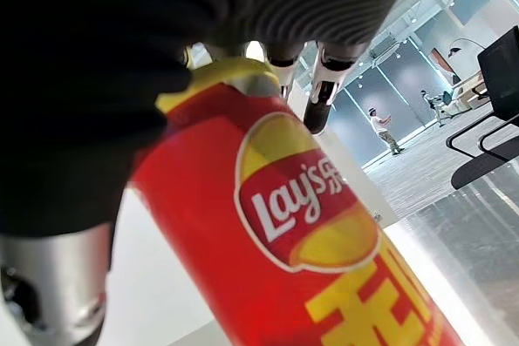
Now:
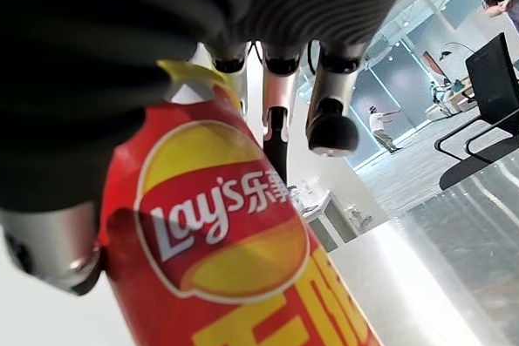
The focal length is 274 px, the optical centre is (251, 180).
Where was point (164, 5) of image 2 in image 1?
on the gripper
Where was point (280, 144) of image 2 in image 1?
hidden
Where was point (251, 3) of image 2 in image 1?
on the gripper
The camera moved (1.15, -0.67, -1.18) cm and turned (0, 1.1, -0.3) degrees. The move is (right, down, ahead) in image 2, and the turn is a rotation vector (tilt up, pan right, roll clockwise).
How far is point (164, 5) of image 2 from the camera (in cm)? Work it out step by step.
Same point in image 1: it moves with the camera, so can't triangulate
Estimated depth ≈ 4.9 cm
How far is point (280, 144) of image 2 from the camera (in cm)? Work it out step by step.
Same point in image 1: hidden, so can't triangulate
Estimated depth ≈ 15.1 cm
